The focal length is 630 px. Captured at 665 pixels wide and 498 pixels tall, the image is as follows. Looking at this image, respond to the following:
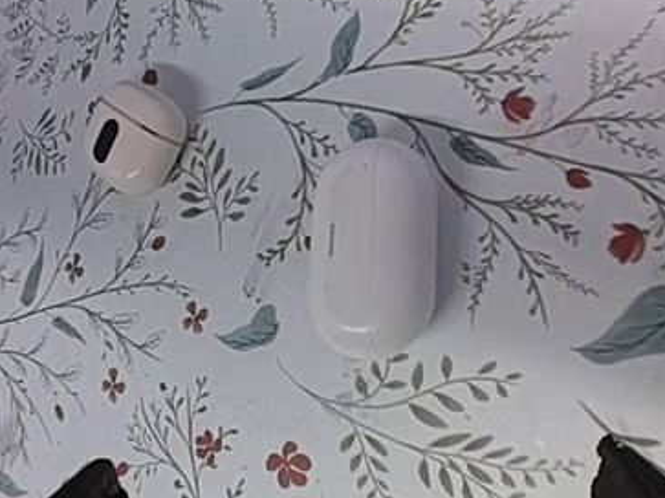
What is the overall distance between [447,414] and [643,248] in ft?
0.245

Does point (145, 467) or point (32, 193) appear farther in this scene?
point (32, 193)

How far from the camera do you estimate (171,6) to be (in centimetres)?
28.2

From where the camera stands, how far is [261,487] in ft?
0.682

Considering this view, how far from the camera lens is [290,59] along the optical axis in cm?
23.7

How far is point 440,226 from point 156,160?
118 mm

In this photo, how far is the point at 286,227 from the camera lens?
0.222 metres

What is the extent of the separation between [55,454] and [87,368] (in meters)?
0.048

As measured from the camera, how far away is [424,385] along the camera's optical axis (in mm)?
186

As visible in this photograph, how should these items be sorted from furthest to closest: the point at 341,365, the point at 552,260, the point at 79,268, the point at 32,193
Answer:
1. the point at 32,193
2. the point at 79,268
3. the point at 341,365
4. the point at 552,260

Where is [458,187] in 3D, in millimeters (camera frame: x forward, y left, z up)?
(192, -40, 19)

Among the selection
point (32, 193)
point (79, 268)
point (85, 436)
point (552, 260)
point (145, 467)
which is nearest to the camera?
point (552, 260)

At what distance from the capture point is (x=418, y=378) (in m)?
0.188

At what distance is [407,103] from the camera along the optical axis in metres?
0.207

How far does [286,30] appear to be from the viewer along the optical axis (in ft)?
0.791

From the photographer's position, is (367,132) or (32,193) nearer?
(367,132)

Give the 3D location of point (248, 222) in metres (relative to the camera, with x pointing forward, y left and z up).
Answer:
(0.232, 0.031, 0.010)

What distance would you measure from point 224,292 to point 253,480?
70 millimetres

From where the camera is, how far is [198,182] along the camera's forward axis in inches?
9.77

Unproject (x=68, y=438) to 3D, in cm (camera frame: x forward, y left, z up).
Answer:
(26.2, 12.0, -8.9)

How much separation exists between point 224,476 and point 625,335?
145 mm

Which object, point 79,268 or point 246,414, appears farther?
point 79,268

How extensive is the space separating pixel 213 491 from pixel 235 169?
0.123 metres
